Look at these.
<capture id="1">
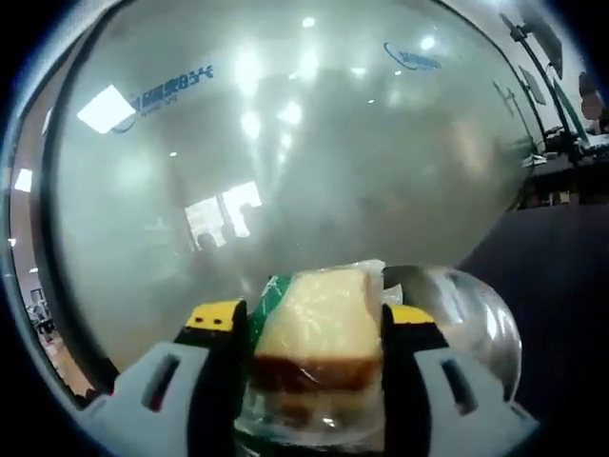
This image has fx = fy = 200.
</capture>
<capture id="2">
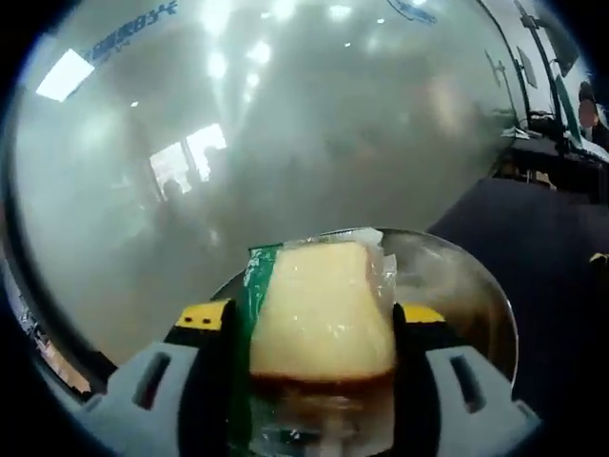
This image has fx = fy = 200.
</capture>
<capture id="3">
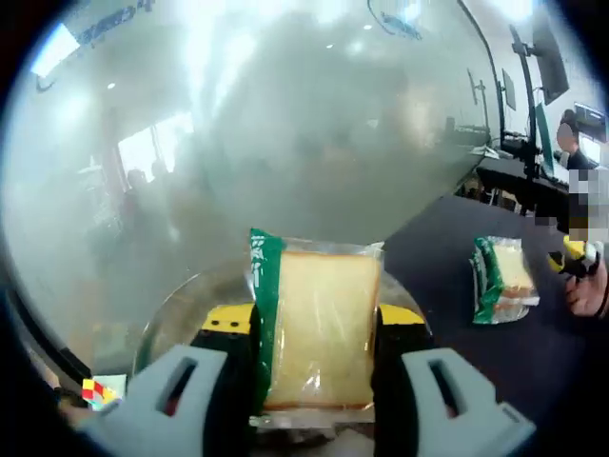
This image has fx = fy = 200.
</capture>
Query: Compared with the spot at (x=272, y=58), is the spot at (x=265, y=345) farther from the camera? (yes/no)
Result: no
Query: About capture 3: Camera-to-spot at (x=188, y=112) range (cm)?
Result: The camera is separated from the spot at (x=188, y=112) by 17.7 centimetres.
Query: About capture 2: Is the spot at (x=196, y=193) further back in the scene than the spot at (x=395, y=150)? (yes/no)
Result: no
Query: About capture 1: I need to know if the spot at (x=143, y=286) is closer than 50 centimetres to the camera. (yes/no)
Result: yes
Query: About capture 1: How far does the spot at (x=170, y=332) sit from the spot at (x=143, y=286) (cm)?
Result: The spot at (x=170, y=332) lies at a distance from the spot at (x=143, y=286) of about 8.8 centimetres.
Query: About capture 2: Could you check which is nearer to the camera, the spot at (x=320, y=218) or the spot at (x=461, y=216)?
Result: Comparing how far the spot at (x=320, y=218) and the spot at (x=461, y=216) are from the camera, the nearer is the spot at (x=320, y=218).
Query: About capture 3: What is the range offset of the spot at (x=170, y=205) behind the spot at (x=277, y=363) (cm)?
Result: The spot at (x=170, y=205) sits deeper in the scene than the spot at (x=277, y=363), by 12.4 centimetres.
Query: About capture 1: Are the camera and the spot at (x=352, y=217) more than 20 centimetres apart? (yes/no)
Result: yes
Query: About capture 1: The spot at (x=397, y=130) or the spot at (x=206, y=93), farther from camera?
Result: Between the spot at (x=397, y=130) and the spot at (x=206, y=93), the greater distance from the camera belongs to the spot at (x=397, y=130).
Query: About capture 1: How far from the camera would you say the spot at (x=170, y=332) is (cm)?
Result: The depth of the spot at (x=170, y=332) is 23.0 centimetres.
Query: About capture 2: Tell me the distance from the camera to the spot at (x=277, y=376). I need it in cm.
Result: The picture puts the spot at (x=277, y=376) at a depth of 7.2 centimetres.
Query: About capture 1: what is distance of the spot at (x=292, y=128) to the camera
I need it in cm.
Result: Seen from the camera, the spot at (x=292, y=128) lies at a depth of 28.3 centimetres.
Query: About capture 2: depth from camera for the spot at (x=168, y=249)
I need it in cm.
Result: The camera depth at the spot at (x=168, y=249) is 20.4 centimetres.
